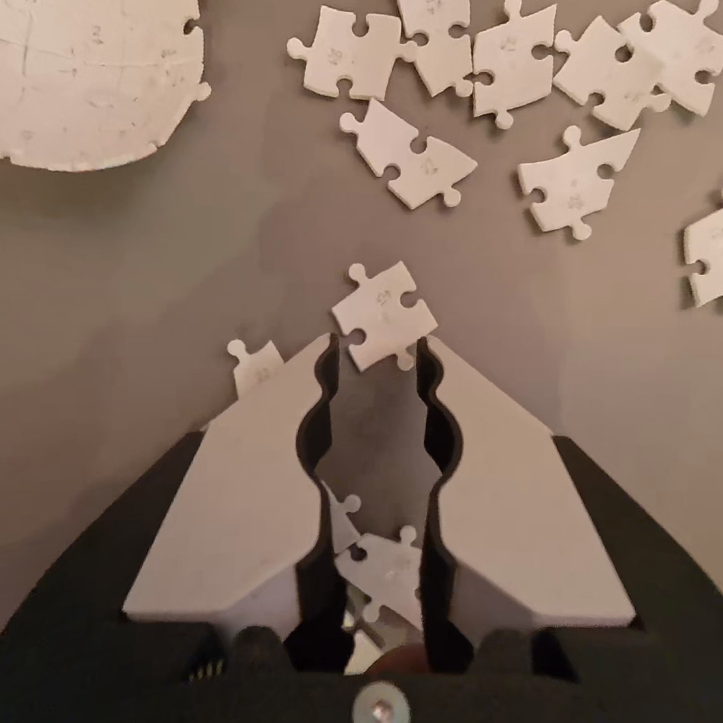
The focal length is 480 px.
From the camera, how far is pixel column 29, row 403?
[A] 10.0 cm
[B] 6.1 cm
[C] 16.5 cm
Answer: C
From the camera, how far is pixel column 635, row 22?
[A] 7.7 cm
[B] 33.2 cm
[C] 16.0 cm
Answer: C
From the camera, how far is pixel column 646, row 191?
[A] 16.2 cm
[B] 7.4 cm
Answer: A
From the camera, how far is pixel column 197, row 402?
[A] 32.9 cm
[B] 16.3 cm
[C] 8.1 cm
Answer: B
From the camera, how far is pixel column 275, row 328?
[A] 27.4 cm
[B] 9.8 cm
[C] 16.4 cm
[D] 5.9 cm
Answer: C
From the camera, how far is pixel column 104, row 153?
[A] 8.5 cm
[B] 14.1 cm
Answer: B
